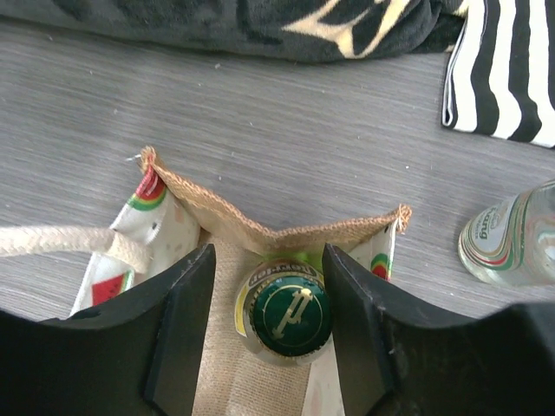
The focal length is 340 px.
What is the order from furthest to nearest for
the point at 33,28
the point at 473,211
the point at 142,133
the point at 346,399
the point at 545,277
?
1. the point at 33,28
2. the point at 142,133
3. the point at 473,211
4. the point at 545,277
5. the point at 346,399

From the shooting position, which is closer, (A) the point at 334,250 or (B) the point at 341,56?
(A) the point at 334,250

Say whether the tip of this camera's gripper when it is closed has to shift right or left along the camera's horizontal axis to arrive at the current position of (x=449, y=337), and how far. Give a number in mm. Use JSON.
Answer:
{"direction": "right", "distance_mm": 25}

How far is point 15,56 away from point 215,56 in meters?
0.212

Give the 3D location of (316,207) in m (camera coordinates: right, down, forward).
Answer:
(0.040, -0.004, 0.309)

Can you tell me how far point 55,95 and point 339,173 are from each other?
0.967ft

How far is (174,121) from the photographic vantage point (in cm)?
33.3

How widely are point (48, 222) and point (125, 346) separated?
11.91 inches

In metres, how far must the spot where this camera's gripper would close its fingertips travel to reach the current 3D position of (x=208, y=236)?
0.156

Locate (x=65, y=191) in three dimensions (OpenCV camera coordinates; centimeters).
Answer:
(-19.3, -1.9, 31.5)

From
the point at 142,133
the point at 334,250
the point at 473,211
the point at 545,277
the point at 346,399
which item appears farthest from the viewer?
the point at 142,133

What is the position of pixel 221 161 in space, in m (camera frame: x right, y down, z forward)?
(-0.048, -0.047, 0.321)

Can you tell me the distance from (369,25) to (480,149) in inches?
6.14

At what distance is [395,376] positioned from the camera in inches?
2.54

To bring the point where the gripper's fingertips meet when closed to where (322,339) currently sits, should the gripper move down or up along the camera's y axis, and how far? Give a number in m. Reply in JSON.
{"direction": "down", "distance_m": 0.027}

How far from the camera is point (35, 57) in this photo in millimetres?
354

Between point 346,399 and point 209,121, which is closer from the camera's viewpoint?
point 346,399

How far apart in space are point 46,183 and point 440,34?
41.1cm

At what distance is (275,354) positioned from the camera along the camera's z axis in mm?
122

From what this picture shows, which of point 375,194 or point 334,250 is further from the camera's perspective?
point 375,194

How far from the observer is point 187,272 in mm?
110

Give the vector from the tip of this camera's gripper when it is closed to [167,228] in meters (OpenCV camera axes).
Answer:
(-0.055, -0.009, 0.036)

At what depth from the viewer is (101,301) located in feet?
0.517

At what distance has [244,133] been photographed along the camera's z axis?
328 millimetres

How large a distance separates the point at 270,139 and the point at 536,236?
0.220 m

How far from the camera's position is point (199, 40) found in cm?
28.5

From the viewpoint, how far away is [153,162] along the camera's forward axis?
6.11 inches
